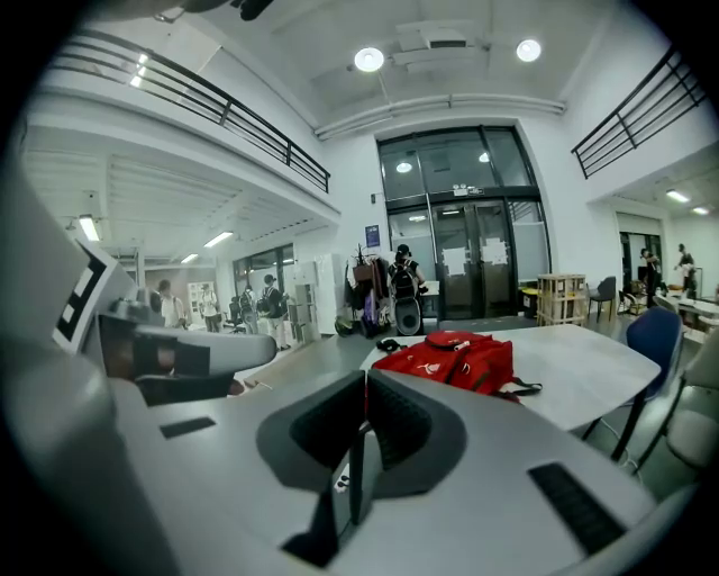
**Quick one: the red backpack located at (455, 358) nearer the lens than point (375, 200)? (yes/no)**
Yes

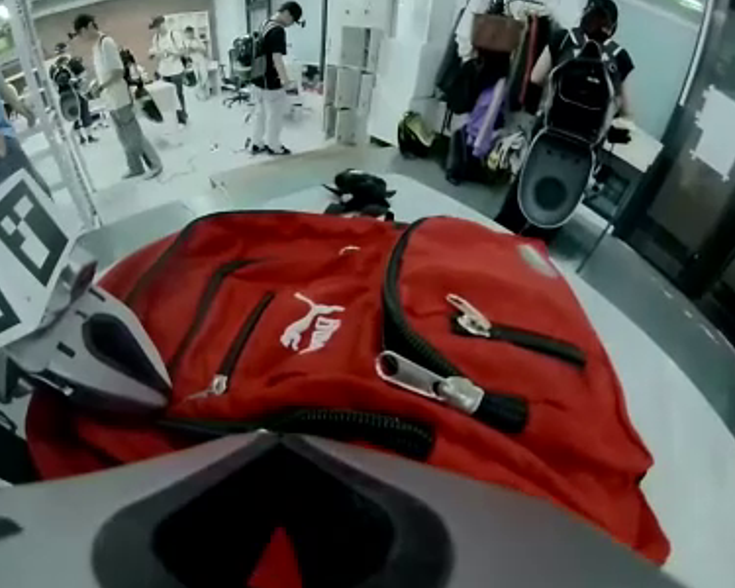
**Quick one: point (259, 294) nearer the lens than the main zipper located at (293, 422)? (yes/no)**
No

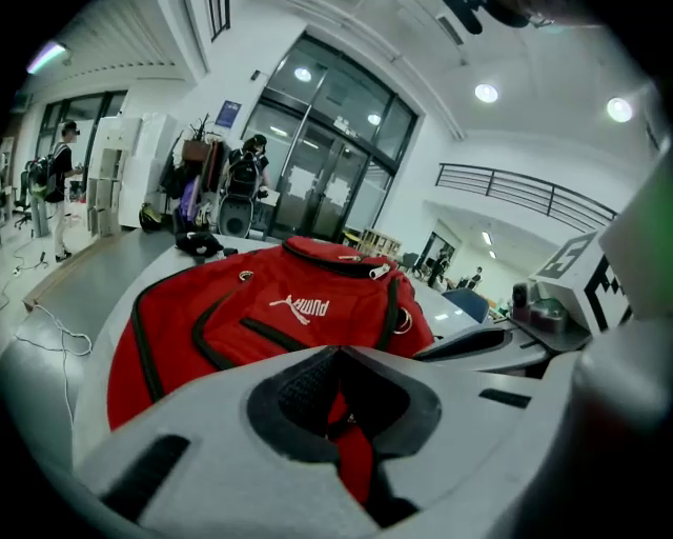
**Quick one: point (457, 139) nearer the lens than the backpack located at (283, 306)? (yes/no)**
No

